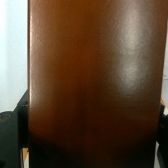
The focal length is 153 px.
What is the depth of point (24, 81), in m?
0.22
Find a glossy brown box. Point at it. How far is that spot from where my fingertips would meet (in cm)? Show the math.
Where the fingertips would meet: at (79, 92), depth ≈ 11.2 cm
Glossy brown box: at (98, 80), depth ≈ 6.9 cm
Forward = object depth - fingertip depth = 6.9 - 11.2 = -4.3 cm
Right of the fingertips ≈ 0.5 cm
Down from the fingertips ≈ -0.8 cm
Straight-line distance = √(forward² + right² + down²) = √((-4.3)² + 0.5² + (-0.8)²) = 4.4 cm
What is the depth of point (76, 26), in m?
0.07
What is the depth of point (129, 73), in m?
0.07
